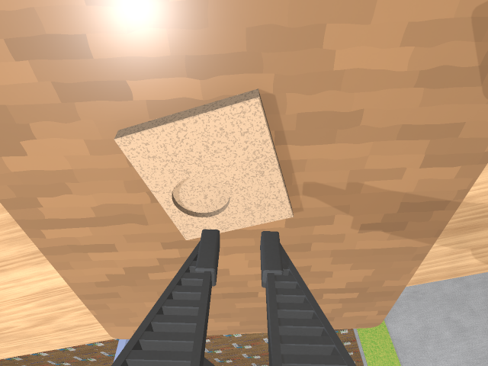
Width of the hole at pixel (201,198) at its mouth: 3.3 centimeters
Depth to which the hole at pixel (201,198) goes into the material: 0.4 centimeters
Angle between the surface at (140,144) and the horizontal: 0°
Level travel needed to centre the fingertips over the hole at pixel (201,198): 3.1 centimeters
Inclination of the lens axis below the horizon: 47°
